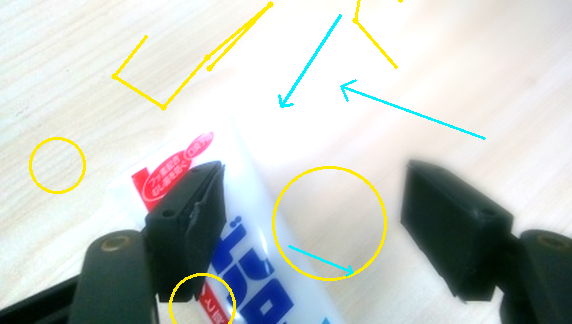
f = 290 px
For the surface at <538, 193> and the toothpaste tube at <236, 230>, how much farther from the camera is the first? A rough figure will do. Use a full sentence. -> Along the viewing axis, the surface at <538, 193> lies beyond the toothpaste tube at <236, 230> by 4 cm.
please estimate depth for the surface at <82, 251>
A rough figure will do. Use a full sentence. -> Seen from the camera, the surface at <82, 251> lies at a depth of 13 cm.
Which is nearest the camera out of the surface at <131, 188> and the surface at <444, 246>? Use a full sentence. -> In the comparison between the surface at <131, 188> and the surface at <444, 246>, the closer to the camera is the surface at <444, 246>.
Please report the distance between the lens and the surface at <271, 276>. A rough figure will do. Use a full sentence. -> The depth of the surface at <271, 276> is 11 cm.
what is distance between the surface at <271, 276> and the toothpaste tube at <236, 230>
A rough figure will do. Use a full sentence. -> Going straight from the surface at <271, 276> to the toothpaste tube at <236, 230> covers 2 cm.
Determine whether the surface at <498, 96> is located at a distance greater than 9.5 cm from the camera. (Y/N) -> Y
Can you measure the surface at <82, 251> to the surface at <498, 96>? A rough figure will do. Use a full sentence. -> The 3D distance between the surface at <82, 251> and the surface at <498, 96> comes to 22 cm.
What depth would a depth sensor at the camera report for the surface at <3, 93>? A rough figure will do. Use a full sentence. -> The surface at <3, 93> appears at a camera distance of 14 cm.
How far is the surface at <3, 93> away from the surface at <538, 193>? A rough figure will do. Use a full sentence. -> As the crow flies, the surface at <3, 93> to the surface at <538, 193> is 27 cm.
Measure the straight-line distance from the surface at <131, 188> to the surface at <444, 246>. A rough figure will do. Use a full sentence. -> The surface at <444, 246> lies at a distance from the surface at <131, 188> of about 12 cm.
